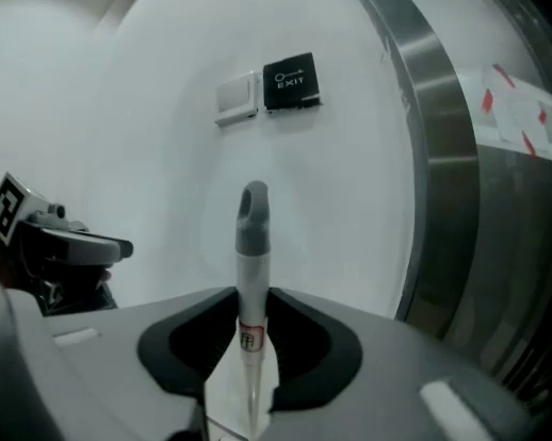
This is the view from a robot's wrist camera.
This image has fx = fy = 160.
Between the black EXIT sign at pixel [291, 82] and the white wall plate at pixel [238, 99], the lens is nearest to the black EXIT sign.
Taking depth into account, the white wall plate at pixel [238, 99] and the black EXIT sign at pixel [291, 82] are 102 mm apart.
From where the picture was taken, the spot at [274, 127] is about 232 mm away.
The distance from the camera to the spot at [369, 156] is 190 mm.
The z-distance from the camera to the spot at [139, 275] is 457 mm.
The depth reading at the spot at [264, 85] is 217 mm.
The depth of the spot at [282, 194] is 243 mm.
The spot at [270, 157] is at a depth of 242 mm.
